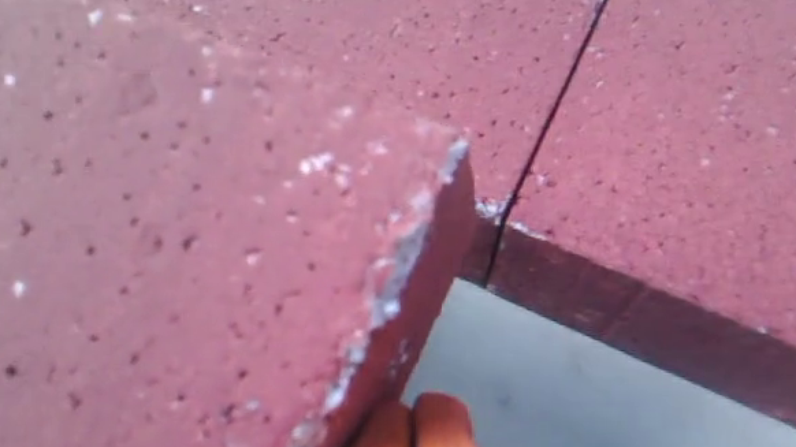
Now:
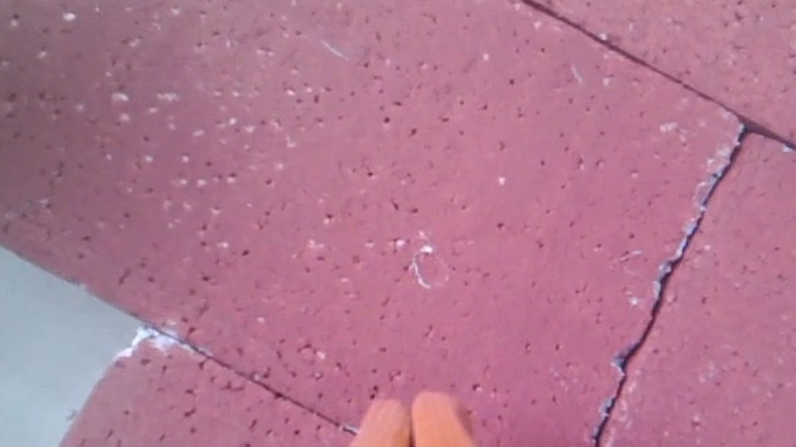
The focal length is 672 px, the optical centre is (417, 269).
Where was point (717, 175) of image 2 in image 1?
out of view
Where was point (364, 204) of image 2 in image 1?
out of view
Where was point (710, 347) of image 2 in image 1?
out of view
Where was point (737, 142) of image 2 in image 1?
out of view
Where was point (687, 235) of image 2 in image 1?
out of view
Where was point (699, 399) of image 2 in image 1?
out of view
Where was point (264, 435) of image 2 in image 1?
out of view
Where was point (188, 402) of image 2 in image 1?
out of view
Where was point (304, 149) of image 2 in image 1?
out of view
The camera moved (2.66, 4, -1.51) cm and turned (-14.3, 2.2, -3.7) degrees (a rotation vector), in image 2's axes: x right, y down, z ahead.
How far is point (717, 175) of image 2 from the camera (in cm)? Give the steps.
In image 1: out of view, so can't triangulate
Depth by eye ≈ 17.6 cm
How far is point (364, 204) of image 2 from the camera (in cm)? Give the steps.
In image 1: out of view, so can't triangulate
Depth by eye ≈ 16.9 cm
